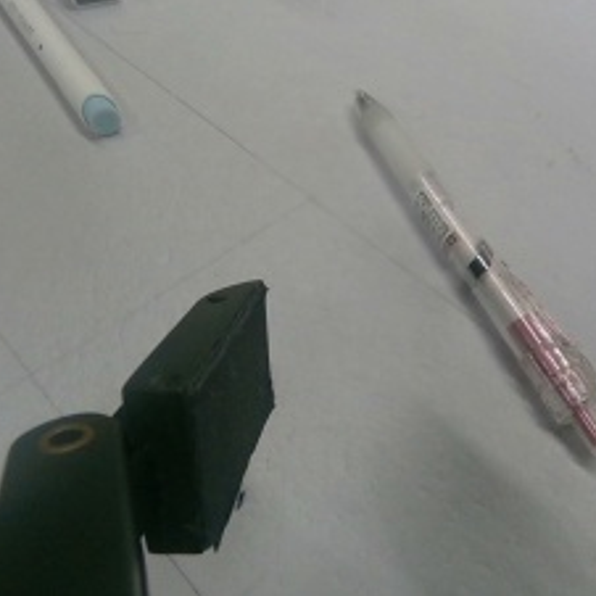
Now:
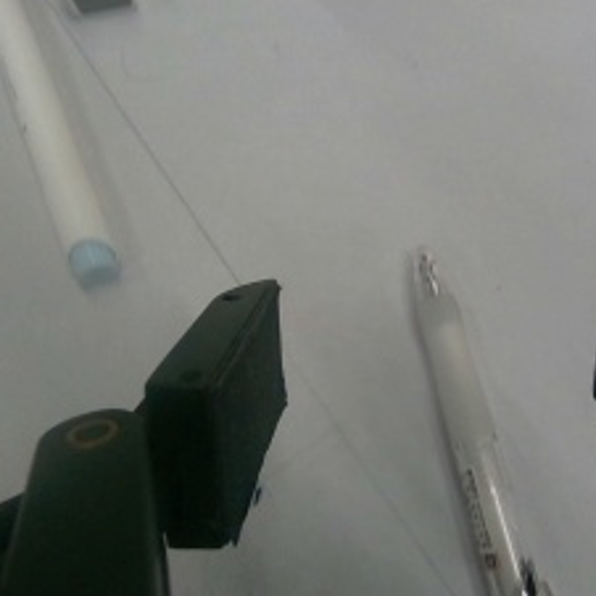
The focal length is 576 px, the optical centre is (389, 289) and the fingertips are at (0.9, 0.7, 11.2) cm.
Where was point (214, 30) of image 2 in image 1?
[181, 9]
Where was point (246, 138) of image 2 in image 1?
[213, 57]
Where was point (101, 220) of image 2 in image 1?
[103, 87]
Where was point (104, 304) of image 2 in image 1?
[110, 149]
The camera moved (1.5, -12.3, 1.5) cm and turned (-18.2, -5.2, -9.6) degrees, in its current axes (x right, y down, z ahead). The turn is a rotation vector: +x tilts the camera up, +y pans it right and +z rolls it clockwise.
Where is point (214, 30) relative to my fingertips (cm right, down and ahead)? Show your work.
Match in image 1: (181, 9)
Lens distortion: small
Corrected for the turn = (181, 9) rotated by (18.2, 5.2, 9.6) degrees = (271, -293)
Disparity in y = -293 − 30 = -323 px
Pixels from centre = -293 − 289 = -582 px
Depth = (focal length × move down − pixels from centre × move ahead) ÷ disparity = (576 × (-12.3) − (-582) × 1.5) ÷ (-323) = (-7084.8 − (-873)) ÷ (-323) = -6211.8 ÷ (-323) = 19.2 cm
Right of the camera = (x − centre x) × depth ÷ focal length = (214 − 389) × 19.2 ÷ 576 = -5.8 cm
Down from the camera = (y − centre y) × depth ÷ focal length = (30 − 289) × 19.2 ÷ 576 = -8.6 cm
Offset = (right, down, depth) − fingertips = (-5.8, -8.6, 19.2) − (0.9, 0.7, 11.2) = (-6.7, -9.3, 8.0) cm
Between the fingers? no
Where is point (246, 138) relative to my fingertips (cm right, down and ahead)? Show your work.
Match in image 1: (213, 57)
Lens distortion: small
Corrected for the turn = (213, 57) rotated by (18.2, 5.2, 9.6) degrees = (303, -216)
Disparity in y = -216 − 138 = -354 px
Pixels from centre = -216 − 289 = -505 px
Depth = (focal length × move down − pixels from centre × move ahead) ÷ disparity = (576 × (-12.3) − (-505) × 1.5) ÷ (-354) = (-7084.8 − (-757.5)) ÷ (-354) = -6327.3 ÷ (-354) = 17.9 cm
Right of the camera = (x − centre x) × depth ÷ focal length = (246 − 389) × 17.9 ÷ 576 = -4.4 cm
Down from the camera = (y − centre y) × depth ÷ focal length = (138 − 289) × 17.9 ÷ 576 = -4.7 cm
Offset = (right, down, depth) − fingertips = (-4.4, -4.7, 17.9) − (0.9, 0.7, 11.2) = (-5.3, -5.4, 6.7) cm
Between the fingers? no
